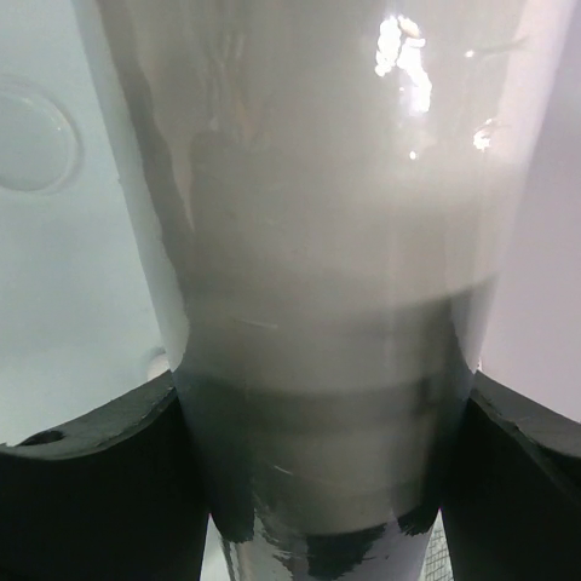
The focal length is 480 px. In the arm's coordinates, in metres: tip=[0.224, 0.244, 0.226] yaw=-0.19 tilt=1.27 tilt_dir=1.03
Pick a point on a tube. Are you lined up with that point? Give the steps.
Tube: pixel (322, 218)
Going straight down, the gripper lands at: (64, 372)
Offset right in the image ≈ -0.069 m (measured in the arm's xy plane; from this camera angle, the point appears right of the landing spot)
Offset up in the image ≈ 0.007 m
Image right, in the arm's axes = (cos(yaw), sin(yaw)) = (cos(-0.19), sin(-0.19)) = (0.982, -0.189)
Image up, in the arm's axes = (-sin(yaw), cos(yaw)) = (0.189, 0.982)
Move = offset right * image right + offset up * image up = -0.069 * (0.982, -0.189) + 0.007 * (0.189, 0.982) = (-0.066, 0.020) m
Goal = tip + move = (0.224, 0.244) + (-0.066, 0.020) = (0.158, 0.264) m
Distance to move = sqrt((-0.066)^2 + 0.020^2) = 0.069 m
Lined up (within 0.02 m)? 0.069 >= 0.02, so no
